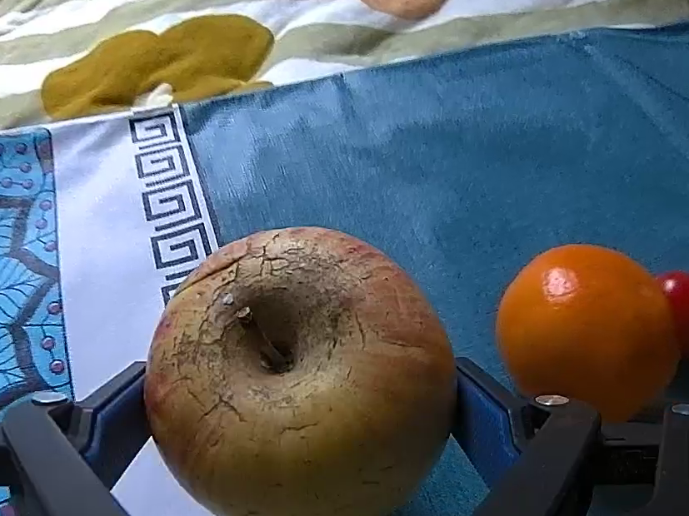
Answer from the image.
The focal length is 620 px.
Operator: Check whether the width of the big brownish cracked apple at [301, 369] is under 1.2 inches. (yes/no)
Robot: no
